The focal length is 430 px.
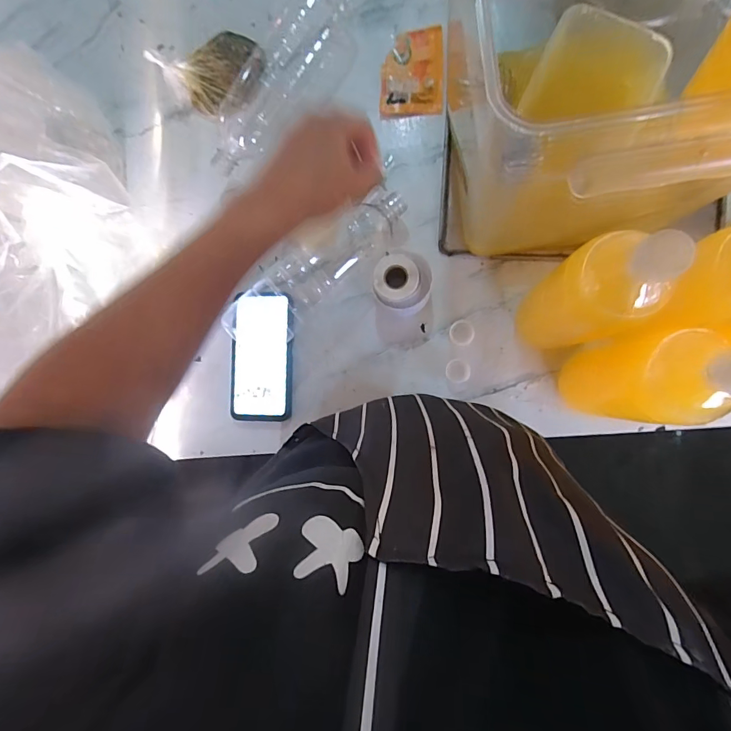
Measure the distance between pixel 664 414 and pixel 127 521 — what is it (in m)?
0.380

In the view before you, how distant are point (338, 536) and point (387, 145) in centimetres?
52.8

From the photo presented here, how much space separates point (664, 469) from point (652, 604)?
1213 millimetres

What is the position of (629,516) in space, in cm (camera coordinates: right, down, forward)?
(67.4, 38.5, 108.9)

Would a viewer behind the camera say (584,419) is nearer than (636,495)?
Yes

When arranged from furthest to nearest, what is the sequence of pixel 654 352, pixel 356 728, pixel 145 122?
pixel 145 122
pixel 654 352
pixel 356 728

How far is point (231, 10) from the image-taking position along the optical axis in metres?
0.610

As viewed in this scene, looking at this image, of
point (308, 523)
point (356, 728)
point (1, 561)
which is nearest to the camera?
point (356, 728)

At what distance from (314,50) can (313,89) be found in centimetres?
5.1

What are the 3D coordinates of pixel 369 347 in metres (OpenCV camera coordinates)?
(0.005, -0.024, 0.556)

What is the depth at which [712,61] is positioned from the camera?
295 millimetres

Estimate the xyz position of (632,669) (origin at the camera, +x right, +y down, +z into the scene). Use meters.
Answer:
(0.094, 0.106, 0.150)

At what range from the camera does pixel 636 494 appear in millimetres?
1105

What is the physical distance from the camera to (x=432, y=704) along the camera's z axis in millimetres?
137

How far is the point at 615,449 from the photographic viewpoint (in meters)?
1.116

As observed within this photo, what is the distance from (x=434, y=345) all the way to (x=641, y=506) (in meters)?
0.925

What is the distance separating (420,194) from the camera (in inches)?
21.84

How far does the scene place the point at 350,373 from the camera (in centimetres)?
55.6

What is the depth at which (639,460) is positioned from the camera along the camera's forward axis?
3.665 ft

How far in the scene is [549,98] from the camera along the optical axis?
503 millimetres

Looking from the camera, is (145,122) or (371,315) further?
(145,122)

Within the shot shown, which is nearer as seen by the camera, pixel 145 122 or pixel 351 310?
pixel 351 310

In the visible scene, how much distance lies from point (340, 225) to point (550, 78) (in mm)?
293
